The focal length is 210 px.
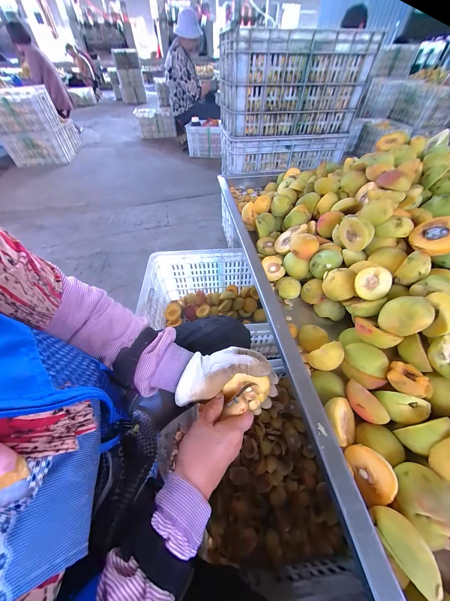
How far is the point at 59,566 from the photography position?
0.131 metres

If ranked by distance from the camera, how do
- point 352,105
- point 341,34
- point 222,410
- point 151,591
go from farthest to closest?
point 352,105 → point 341,34 → point 222,410 → point 151,591

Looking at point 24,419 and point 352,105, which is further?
point 352,105

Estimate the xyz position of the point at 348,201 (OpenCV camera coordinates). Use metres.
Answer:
(0.298, -0.238, 0.503)

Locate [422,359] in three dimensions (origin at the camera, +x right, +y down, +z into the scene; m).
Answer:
(0.283, 0.084, 0.299)

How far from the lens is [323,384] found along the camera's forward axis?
1.052ft

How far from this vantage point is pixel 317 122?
832mm

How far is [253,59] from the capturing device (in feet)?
2.251

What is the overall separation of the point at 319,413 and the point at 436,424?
0.132 meters

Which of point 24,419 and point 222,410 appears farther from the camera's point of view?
point 222,410

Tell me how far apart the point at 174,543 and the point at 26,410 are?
162 mm

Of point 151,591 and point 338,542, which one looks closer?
point 151,591

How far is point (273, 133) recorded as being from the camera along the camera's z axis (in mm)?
861

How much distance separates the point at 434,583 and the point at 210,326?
1.104ft

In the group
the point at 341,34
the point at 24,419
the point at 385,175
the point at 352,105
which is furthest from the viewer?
the point at 352,105

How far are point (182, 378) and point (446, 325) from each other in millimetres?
369

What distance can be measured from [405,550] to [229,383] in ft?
0.728

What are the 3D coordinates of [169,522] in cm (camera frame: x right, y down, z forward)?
(-4.8, 19.0, 17.9)

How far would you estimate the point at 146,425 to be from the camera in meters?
0.301

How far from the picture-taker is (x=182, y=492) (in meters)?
0.197

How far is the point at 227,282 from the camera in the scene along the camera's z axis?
35.86 inches

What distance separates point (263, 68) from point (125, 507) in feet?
3.623

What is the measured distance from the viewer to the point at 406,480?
0.234 meters
